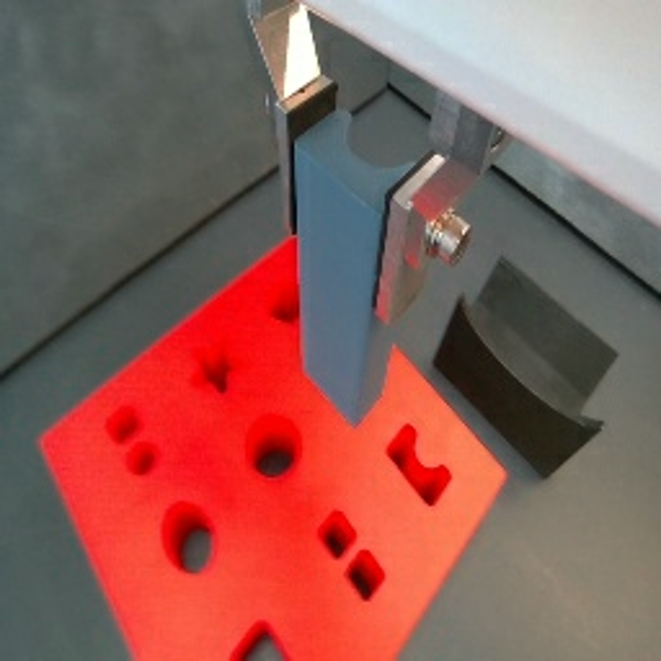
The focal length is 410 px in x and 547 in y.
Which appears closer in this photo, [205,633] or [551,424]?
[205,633]

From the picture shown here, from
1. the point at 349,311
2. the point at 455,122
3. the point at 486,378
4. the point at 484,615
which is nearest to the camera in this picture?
the point at 455,122

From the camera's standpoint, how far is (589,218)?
1.474 feet

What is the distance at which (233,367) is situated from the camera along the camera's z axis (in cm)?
31.4

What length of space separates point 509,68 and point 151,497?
0.263 m

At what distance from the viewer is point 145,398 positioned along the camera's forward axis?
0.943ft

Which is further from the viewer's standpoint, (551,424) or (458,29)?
(551,424)

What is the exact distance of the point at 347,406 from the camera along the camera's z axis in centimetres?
18.4

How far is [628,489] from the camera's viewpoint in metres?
0.334

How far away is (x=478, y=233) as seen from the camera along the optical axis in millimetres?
455

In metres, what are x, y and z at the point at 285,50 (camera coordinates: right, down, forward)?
(-0.011, -0.064, 0.122)

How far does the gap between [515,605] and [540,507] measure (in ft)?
0.213

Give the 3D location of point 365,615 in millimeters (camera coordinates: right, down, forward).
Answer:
(25, 125, 237)

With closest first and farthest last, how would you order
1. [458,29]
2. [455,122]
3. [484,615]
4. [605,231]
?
[458,29] → [455,122] → [484,615] → [605,231]

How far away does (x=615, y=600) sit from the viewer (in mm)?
296

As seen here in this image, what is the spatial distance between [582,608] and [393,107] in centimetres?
47.2

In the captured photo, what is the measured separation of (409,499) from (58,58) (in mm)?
392

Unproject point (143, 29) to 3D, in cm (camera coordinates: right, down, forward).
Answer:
(-16.9, -21.5, 37.7)

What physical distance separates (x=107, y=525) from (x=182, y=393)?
0.078m

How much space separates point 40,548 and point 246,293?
0.204 m

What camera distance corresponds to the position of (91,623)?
0.268m

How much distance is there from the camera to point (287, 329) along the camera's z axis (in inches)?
12.64
